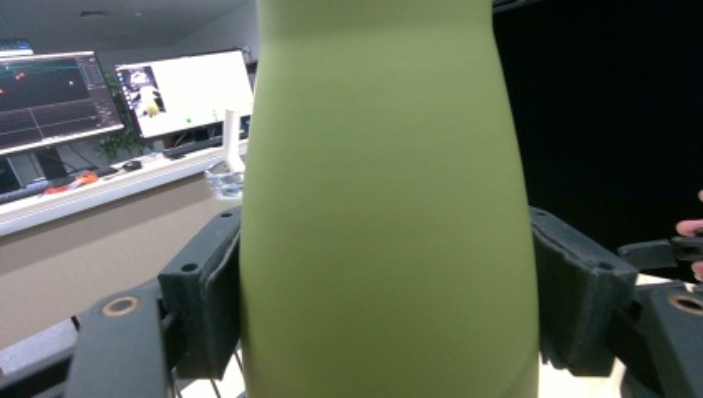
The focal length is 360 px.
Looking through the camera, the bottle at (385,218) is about 59 mm away.
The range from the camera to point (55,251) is 1223 mm.
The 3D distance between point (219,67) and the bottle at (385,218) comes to 2142 mm.
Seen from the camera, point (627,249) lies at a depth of 351 mm.
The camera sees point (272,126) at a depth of 65 mm.
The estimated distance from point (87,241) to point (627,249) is 1539 mm.
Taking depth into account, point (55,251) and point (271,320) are 1535 mm apart.
